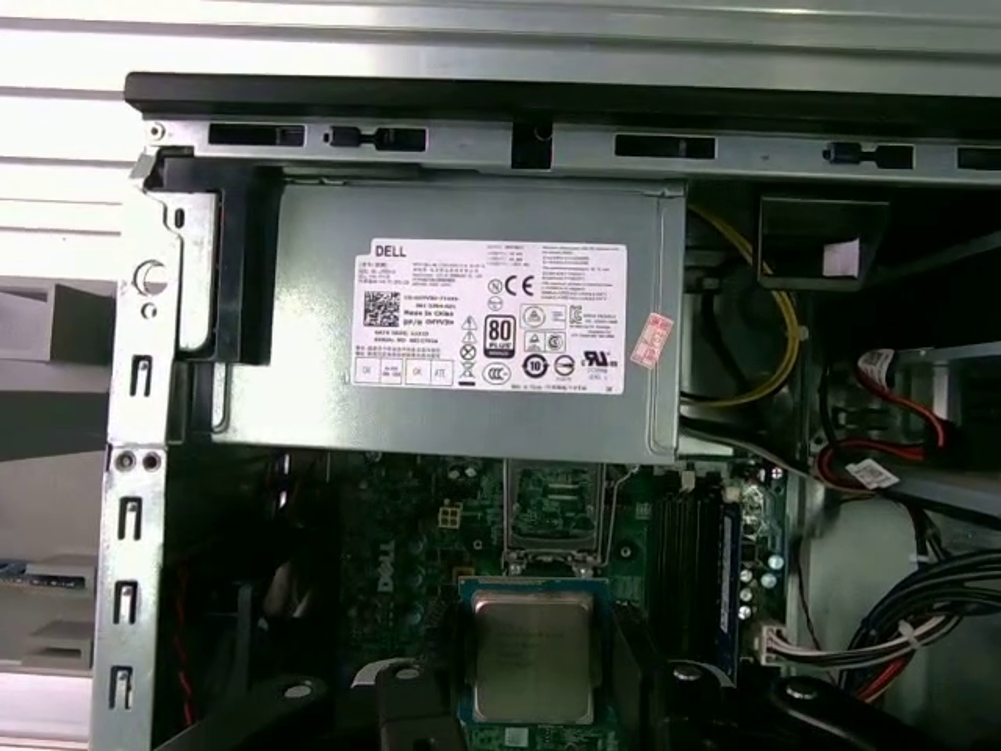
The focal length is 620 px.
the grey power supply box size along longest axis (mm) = 115
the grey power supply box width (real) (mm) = 78
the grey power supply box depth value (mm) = 177
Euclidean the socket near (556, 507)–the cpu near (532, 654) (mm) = 165
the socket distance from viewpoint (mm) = 315
